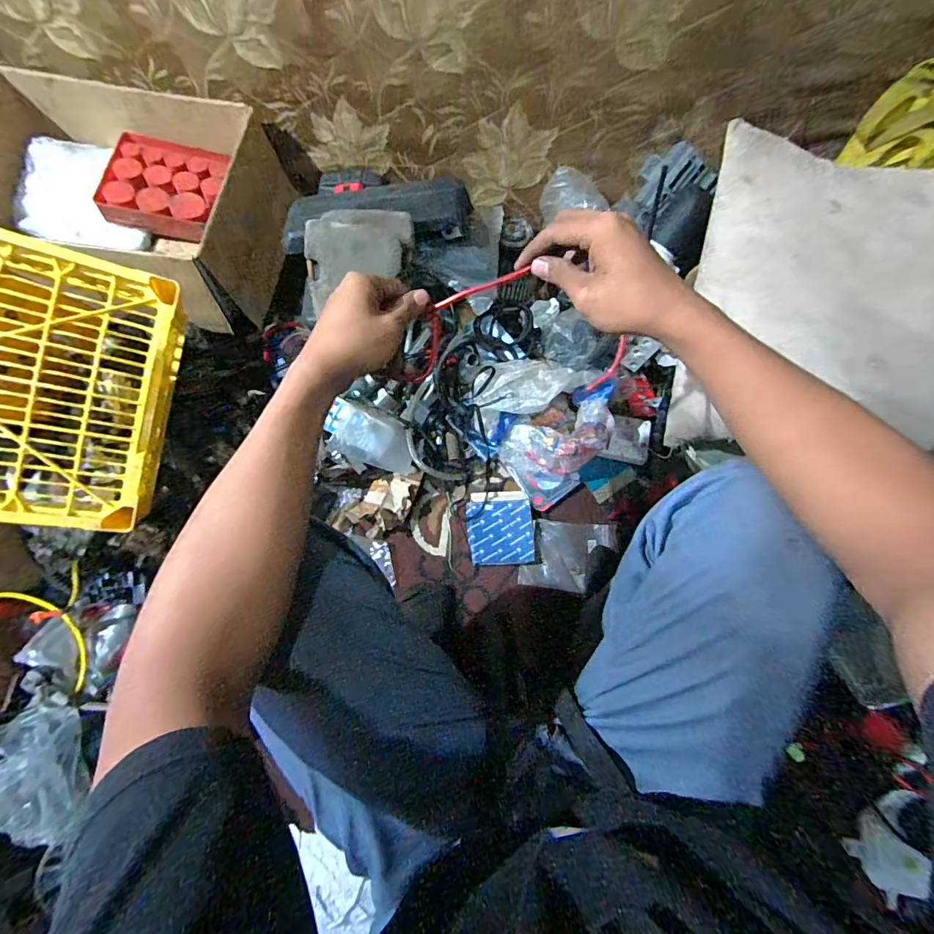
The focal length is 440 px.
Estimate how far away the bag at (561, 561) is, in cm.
78.2
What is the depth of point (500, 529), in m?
0.771
